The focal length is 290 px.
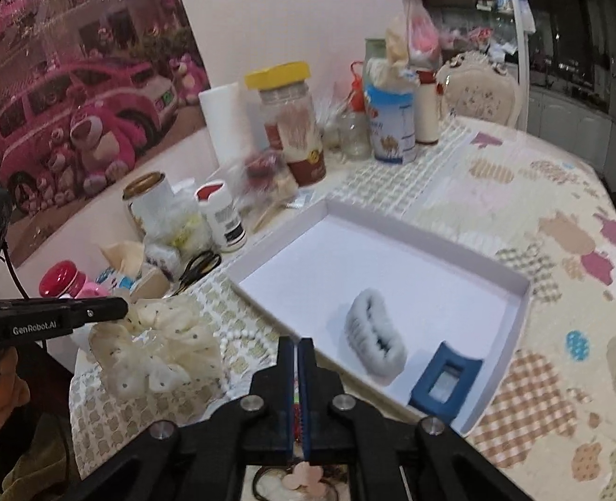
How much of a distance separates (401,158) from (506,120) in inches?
43.25

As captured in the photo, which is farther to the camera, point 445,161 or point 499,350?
point 445,161

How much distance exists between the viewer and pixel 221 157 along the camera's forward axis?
547 millimetres

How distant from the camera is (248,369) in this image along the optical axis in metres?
0.288

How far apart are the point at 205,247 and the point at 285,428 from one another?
42.8cm

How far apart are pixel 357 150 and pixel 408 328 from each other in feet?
1.572

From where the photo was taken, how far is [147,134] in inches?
17.00

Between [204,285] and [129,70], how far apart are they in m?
0.401

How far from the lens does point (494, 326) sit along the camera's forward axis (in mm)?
265

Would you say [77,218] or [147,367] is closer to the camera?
[147,367]

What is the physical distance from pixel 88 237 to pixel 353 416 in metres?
0.515

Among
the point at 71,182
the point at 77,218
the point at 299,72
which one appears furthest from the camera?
the point at 299,72

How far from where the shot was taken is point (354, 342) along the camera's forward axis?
0.268m

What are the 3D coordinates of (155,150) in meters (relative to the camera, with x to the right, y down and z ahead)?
(-0.278, -0.191, 0.455)

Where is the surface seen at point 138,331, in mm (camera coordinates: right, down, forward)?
(-155, 72, 221)

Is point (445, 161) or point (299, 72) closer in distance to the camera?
point (299, 72)

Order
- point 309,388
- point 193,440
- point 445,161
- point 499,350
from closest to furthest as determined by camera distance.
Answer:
point 193,440
point 309,388
point 499,350
point 445,161

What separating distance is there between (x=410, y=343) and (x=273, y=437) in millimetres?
244

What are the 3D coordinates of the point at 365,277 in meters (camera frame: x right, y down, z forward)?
(0.073, 0.034, 0.359)

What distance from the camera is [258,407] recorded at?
73 mm

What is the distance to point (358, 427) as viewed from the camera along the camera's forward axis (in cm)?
6.6

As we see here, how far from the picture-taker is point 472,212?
1.400 ft

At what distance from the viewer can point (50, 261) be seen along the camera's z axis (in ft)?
1.119
